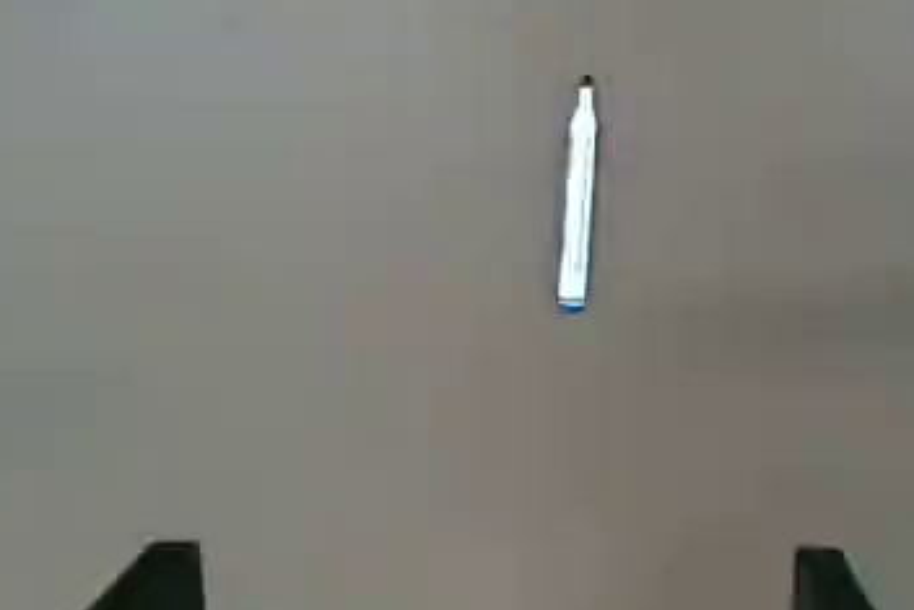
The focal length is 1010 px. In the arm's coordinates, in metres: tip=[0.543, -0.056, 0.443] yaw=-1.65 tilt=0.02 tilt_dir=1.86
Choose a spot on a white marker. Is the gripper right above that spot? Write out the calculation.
White marker: at (585, 123)
Going straight down, the gripper lands at: (572, 221)
Error right in the image ≈ 0.008 m
Error up in the image ≈ 0.056 m
Image right, in the arm's axes = (cos(yaw), sin(yaw)) = (cos(-1.65), sin(-1.65)) = (-0.079, -0.997)
Image up, in the arm's axes = (-sin(yaw), cos(yaw)) = (0.997, -0.079)
Move = error right · image right + error up · image up = 0.008 · (-0.079, -0.997) + 0.056 · (0.997, -0.079) = (0.055, -0.012) m
Target = tip + move = (0.543, -0.056) + (0.055, -0.012) = (0.598, -0.068) m
Distance to move = √(0.055² + (-0.012)²) = 0.056 m
Lined up (within 0.02 m)? 0.056 ≥ 0.02, so no
